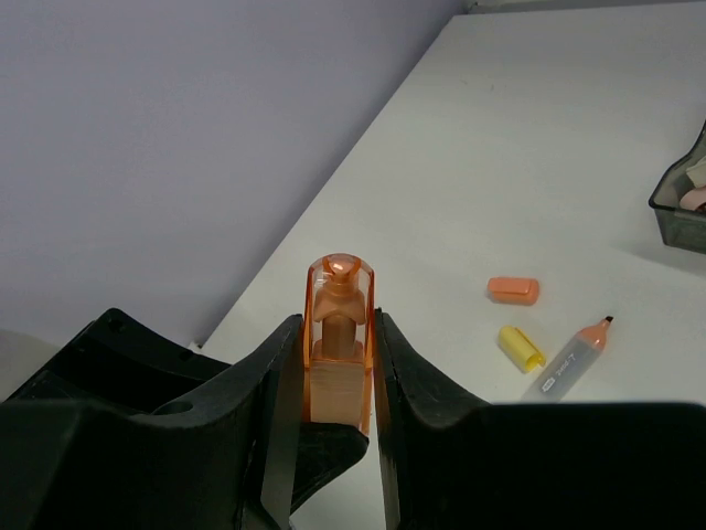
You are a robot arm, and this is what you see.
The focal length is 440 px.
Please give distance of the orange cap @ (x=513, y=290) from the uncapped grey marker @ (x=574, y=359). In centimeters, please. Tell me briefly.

Estimated: 8cm.

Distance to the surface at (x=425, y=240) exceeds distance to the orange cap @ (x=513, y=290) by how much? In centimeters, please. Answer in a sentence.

My estimate is 11cm.

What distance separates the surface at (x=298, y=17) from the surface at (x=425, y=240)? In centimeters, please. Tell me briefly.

Around 36cm.

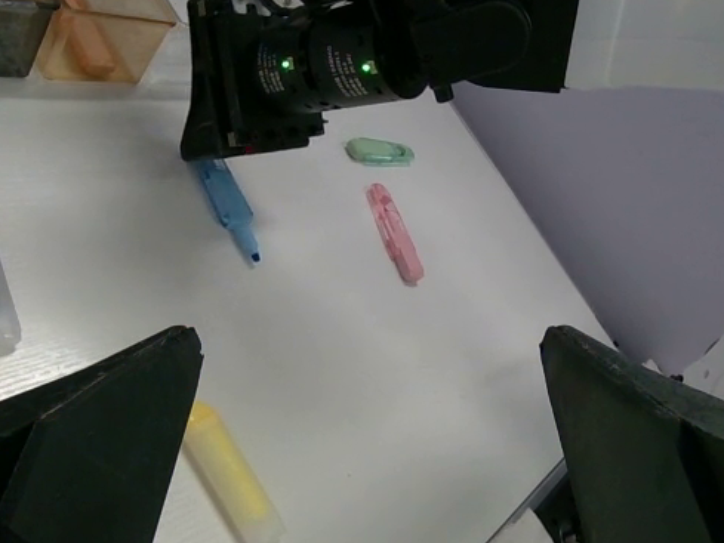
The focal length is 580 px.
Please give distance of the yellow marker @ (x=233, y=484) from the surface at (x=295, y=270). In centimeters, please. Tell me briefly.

Estimated: 18cm.

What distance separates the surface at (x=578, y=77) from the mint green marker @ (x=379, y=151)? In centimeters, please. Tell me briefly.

Around 34cm.

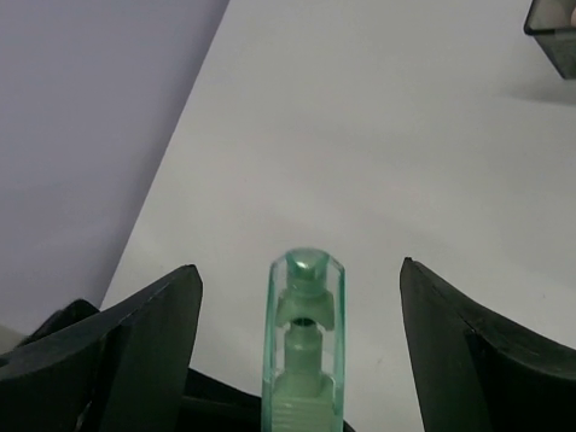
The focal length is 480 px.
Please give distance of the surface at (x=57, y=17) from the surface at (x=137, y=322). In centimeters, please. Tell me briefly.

Estimated: 56cm.

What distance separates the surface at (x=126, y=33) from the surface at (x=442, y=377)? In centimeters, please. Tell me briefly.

Around 61cm.

